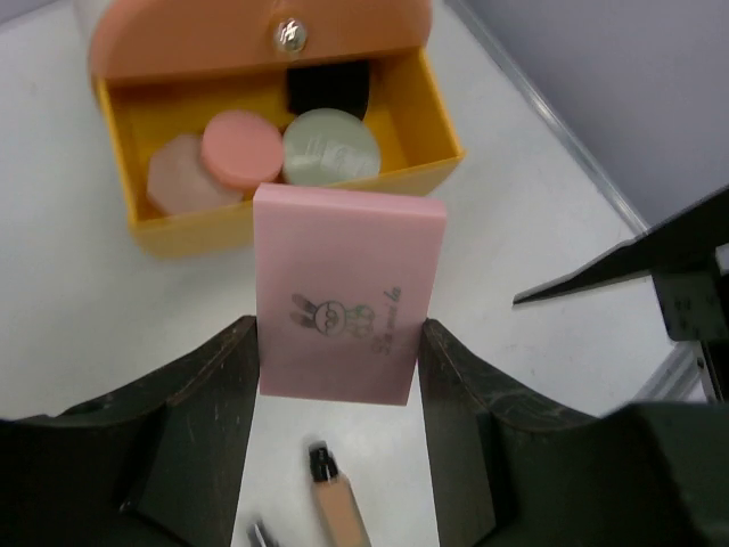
Which of the open yellow drawer @ <194, 233> or the black square compact @ <328, 87> is the shorter distance from the camera? I'd say the open yellow drawer.
Is the flat pink square @ <347, 285> at less than 9 centimetres from the camera? True or false? False.
Camera-to-spot at pixel <612, 231> range in cm? A rough figure will do. Around 55 centimetres.
Find the distance between the pale green round jar @ <330, 146> and the camera. Answer in cm. A rough figure will do. Roughly 34 centimetres from the viewpoint.
Depth to the spot at pixel <261, 80>, please. Answer in cm. A rough figure will do. Around 36 centimetres.
